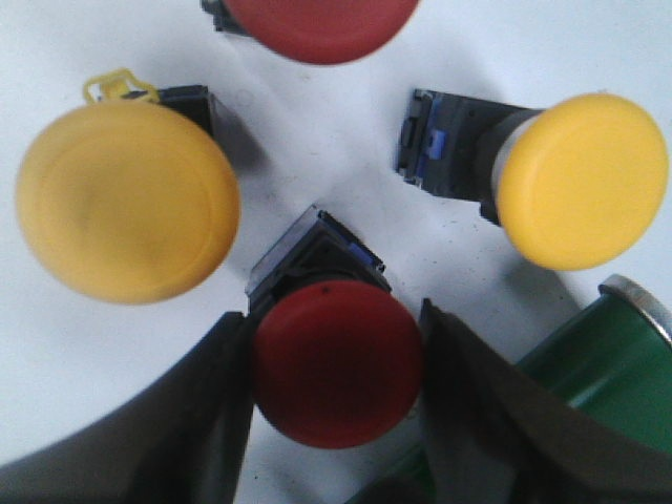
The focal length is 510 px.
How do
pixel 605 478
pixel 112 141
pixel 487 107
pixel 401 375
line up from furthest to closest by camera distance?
pixel 487 107 > pixel 401 375 > pixel 112 141 > pixel 605 478

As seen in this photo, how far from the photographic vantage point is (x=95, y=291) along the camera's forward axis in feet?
0.31

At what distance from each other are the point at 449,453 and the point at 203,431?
0.05 m

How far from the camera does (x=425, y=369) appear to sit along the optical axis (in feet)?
0.39

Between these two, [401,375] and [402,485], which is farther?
[402,485]

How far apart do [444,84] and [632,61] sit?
0.07 meters

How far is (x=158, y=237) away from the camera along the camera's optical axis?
9.4cm

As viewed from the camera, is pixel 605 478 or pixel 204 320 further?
pixel 204 320

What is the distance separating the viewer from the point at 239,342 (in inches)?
4.19

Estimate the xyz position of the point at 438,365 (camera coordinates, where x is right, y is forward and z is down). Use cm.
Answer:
(2.2, 11.2, 3.0)

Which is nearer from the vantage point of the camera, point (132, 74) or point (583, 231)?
point (583, 231)

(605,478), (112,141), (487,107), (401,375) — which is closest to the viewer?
(605,478)

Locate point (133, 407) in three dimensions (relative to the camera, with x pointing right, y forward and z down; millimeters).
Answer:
(-31, 79, 27)

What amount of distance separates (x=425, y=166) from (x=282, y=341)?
0.242 feet

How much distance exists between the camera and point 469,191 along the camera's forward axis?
14.2 centimetres

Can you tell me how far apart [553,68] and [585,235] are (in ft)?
0.29

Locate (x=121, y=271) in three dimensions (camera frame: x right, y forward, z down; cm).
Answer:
(-3.9, 9.4, 0.8)

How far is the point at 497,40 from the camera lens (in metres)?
0.17

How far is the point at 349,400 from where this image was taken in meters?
0.11

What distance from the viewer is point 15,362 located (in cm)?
17.2

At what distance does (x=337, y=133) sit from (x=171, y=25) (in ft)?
0.19

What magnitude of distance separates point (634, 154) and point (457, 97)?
0.158 feet

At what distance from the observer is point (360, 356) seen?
10.8 cm
